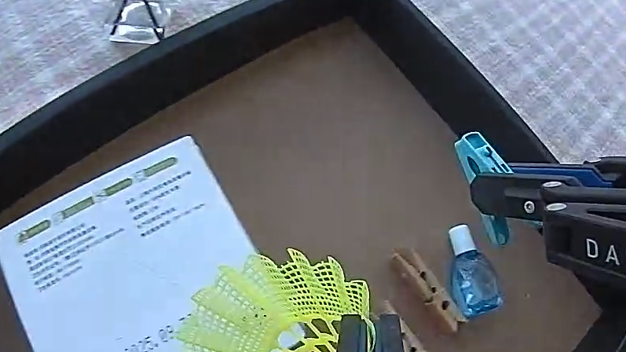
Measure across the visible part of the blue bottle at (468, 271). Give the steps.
Physical size ~ 5.5 cm
Opposite edges: (452, 228), (484, 312)
Size in pixels = sqrt((484 - 452)**2 + (312 - 228)**2) = 90 px
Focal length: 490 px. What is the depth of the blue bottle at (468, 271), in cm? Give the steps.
Distance = focal length * physical size / size in pixels = 490 * 5.5 / 90 = 29.9 cm
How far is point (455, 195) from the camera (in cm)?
31.9
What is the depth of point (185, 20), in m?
0.304
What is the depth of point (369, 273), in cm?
27.7
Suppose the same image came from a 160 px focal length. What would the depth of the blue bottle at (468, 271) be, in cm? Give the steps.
Distance = focal length * physical size / size in pixels = 160 * 5.5 / 90 = 9.8 cm
